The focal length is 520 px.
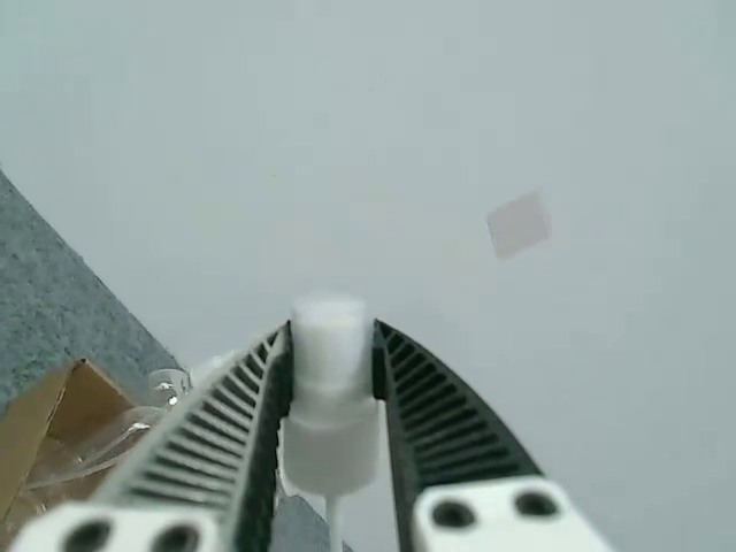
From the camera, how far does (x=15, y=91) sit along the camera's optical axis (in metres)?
0.430

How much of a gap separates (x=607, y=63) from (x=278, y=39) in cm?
30.9

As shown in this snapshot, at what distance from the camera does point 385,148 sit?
0.483 metres

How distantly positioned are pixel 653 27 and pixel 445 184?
0.247 metres

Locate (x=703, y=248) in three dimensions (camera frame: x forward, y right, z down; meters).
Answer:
(0.564, 0.364, -0.036)

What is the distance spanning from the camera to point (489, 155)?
1.643ft

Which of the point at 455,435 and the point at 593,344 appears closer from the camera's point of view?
the point at 455,435

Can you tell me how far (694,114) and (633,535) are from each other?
0.547 meters

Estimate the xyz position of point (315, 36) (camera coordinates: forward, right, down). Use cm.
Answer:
(44.4, -4.4, -21.0)

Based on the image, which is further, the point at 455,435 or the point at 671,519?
the point at 671,519

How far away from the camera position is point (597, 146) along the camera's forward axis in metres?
0.514

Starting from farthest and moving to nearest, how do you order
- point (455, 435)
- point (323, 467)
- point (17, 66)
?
point (17, 66) > point (323, 467) > point (455, 435)

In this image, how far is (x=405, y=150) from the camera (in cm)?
48.6

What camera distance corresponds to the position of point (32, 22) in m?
0.419

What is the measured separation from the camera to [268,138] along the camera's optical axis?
468 mm

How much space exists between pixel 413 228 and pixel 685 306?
330 mm

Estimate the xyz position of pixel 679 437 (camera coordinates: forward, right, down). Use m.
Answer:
(0.652, 0.390, 0.194)

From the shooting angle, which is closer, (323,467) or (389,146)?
(323,467)

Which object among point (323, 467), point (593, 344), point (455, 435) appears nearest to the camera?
point (455, 435)

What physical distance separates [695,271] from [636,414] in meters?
0.183

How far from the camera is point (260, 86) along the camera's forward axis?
17.81 inches

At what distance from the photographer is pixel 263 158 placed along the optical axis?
47.4 centimetres

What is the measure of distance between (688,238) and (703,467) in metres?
0.325
